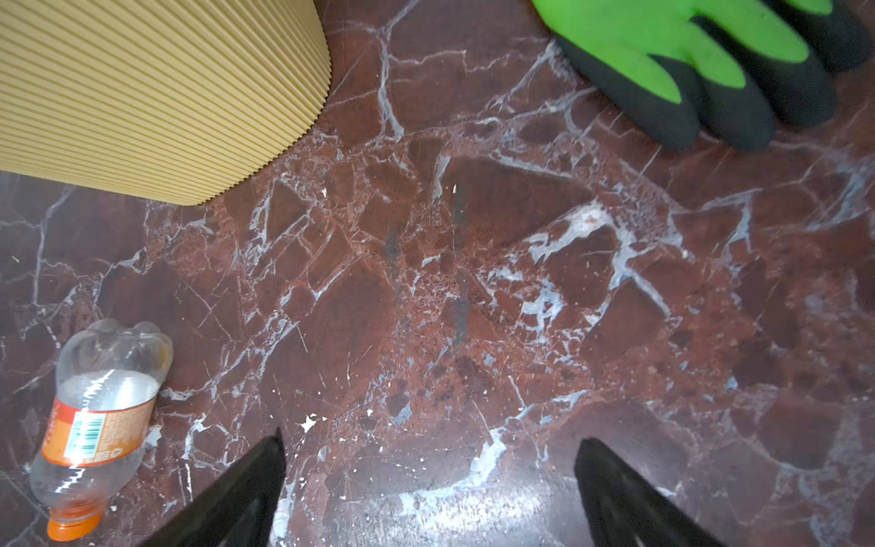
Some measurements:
Q: Determine the left-right offset of the green glove located at (724, 63) from the fingertips. Give it in cm.
A: The off-center distance of the green glove located at (724, 63) from the gripper centerline is 15.6 cm to the right.
Q: Can you see if the orange-label bottle located at (89, 437) is left of the fingertips? (Y/N)
A: Y
Q: Depth of the orange-label bottle located at (89, 437) from the viewer? Give it in cm.
A: The z-distance from the camera to the orange-label bottle located at (89, 437) is 22.0 cm.
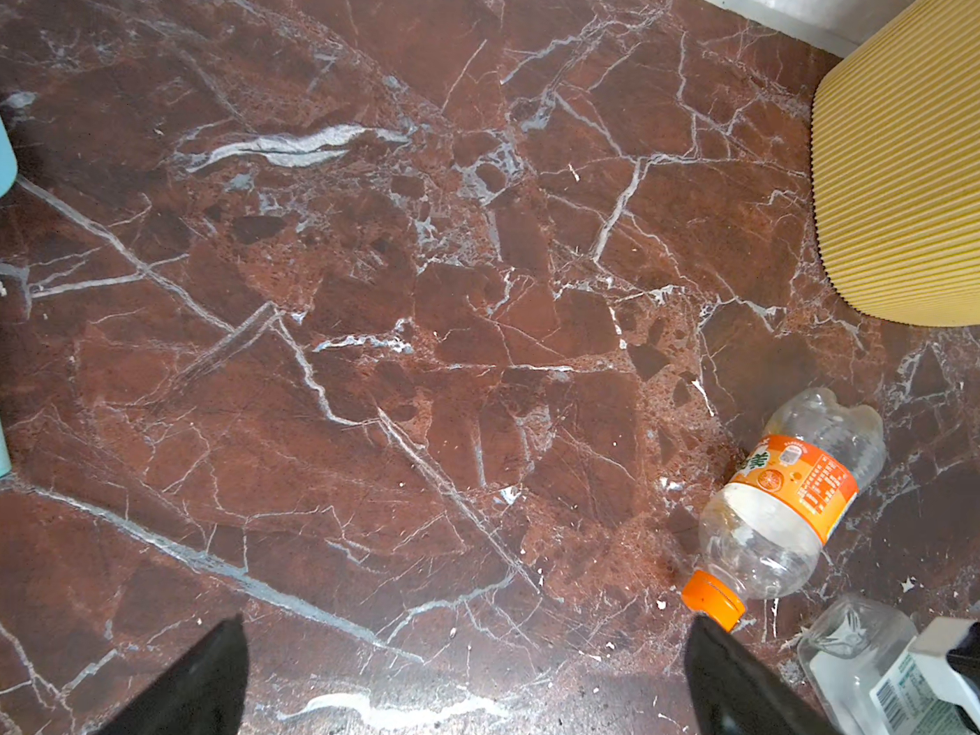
Q: Determine the left-right offset of the bottle located at (769, 518) from the fingertips. Give it in cm.
A: The off-center distance of the bottle located at (769, 518) from the gripper centerline is 17.9 cm to the right.
Q: Depth of the bottle located at (769, 518) from the viewer? Give it in cm.
A: The z-distance from the camera to the bottle located at (769, 518) is 27.3 cm.
